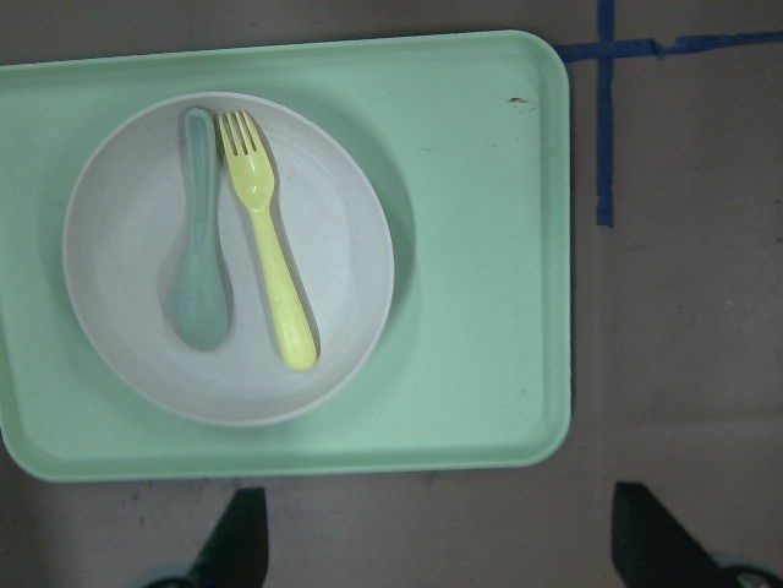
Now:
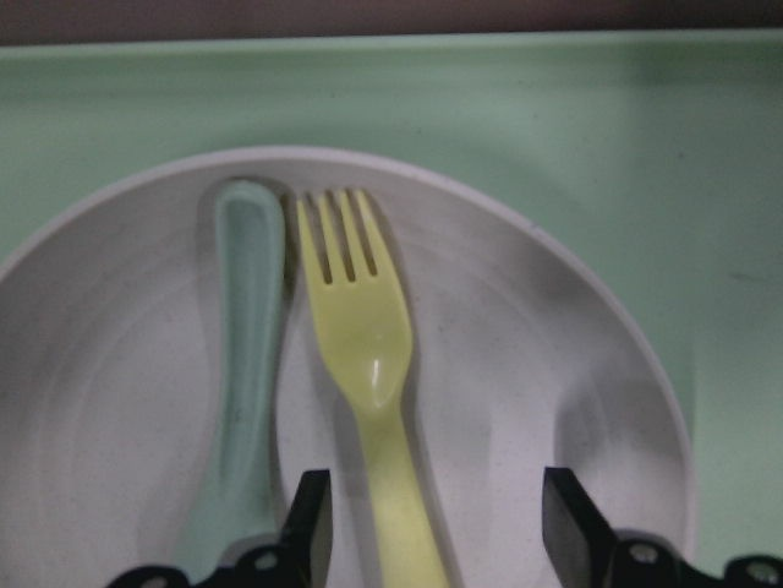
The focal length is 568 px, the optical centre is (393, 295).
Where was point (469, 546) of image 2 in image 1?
[312, 285]
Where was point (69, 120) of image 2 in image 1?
[122, 89]
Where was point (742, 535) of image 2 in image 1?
[445, 278]
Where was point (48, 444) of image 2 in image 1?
[116, 236]
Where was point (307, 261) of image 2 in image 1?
[225, 145]
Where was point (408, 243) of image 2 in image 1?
[270, 136]
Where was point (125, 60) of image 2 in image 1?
[146, 62]
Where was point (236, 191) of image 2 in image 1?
[192, 112]
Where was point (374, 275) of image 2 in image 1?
[255, 151]
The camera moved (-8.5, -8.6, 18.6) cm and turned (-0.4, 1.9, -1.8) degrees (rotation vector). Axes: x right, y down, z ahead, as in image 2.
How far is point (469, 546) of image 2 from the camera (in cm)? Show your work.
In image 1: (312, 285)
Lens distortion: small
With the camera's turn undone = (312, 285) rotated by (0.4, -1.9, 1.8) degrees = (293, 278)
Shift in y = 278 − 546 = -268 px
Pixels from centre = 278 − 295 = -17 px
Depth = (focal length × move down − pixels from centre × move ahead) / shift = (568 × (-8.6) − (-17) × 18.6) / (-268) = (-4884.8 − (-316.2)) / (-268) = -4568.6 / (-268) = 17.0 cm
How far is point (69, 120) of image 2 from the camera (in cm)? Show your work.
In image 1: (122, 89)
Lens distortion: small
With the camera's turn undone = (122, 89) rotated by (0.4, -1.9, 1.8) degrees = (105, 72)
Shift in y = 72 − 120 = -48 px
Pixels from centre = 72 − 295 = -223 px
Depth = (focal length × move down − pixels from centre × move ahead) / shift = (568 × (-8.6) − (-223) × 18.6) / (-48) = (-4884.8 − (-4147.8)) / (-48) = -737 / (-48) = 15.4 cm
